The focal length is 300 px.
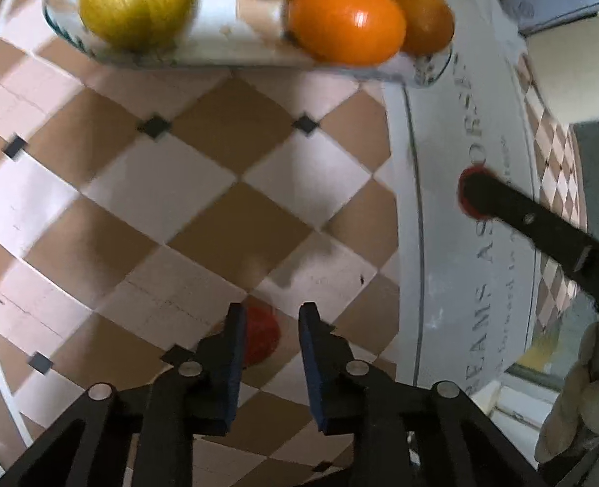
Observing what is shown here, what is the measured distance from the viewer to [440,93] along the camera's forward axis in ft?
0.675

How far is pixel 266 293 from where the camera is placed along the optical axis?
15.7cm

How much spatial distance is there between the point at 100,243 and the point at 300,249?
10.5cm

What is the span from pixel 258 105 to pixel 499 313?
0.296 meters

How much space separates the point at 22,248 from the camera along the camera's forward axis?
103 mm

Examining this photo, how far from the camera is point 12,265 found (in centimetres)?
10.1

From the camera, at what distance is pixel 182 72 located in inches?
5.16

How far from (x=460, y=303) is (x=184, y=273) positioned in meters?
0.213

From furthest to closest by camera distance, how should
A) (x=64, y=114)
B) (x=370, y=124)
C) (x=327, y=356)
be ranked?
1. (x=370, y=124)
2. (x=64, y=114)
3. (x=327, y=356)

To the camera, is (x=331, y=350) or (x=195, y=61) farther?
(x=195, y=61)

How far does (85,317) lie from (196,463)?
11.5 centimetres

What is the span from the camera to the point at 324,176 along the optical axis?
16.6 cm

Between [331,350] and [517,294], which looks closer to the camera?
[331,350]

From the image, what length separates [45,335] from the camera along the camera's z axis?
110mm

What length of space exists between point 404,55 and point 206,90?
14.1 cm

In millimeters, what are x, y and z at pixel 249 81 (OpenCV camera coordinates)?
(-26, -89, 146)

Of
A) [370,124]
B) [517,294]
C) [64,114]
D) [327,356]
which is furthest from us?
[517,294]

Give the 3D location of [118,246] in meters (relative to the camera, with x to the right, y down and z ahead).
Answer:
(-0.087, 0.002, 0.126)

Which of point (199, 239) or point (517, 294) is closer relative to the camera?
point (199, 239)

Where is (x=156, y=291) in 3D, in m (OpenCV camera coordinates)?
(-0.070, 0.024, 0.134)

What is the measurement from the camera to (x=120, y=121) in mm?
121

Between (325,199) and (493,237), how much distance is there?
0.606 ft

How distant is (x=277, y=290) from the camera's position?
0.522 feet
